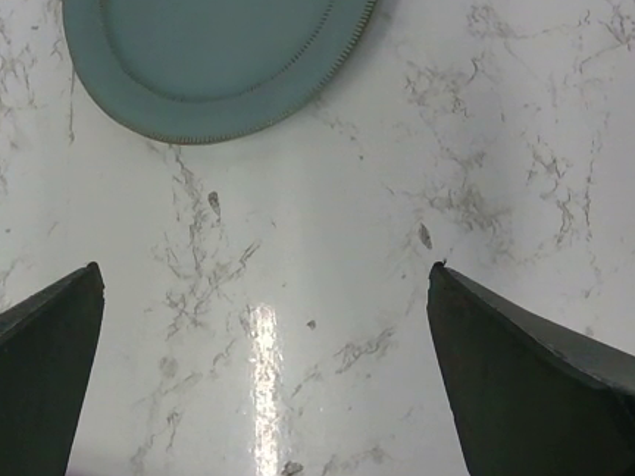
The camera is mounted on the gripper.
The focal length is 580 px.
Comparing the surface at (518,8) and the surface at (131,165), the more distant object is the surface at (131,165).
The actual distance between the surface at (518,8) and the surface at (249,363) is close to 25 centimetres.
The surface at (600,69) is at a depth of 30 centimetres.
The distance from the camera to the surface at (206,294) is 35 centimetres.
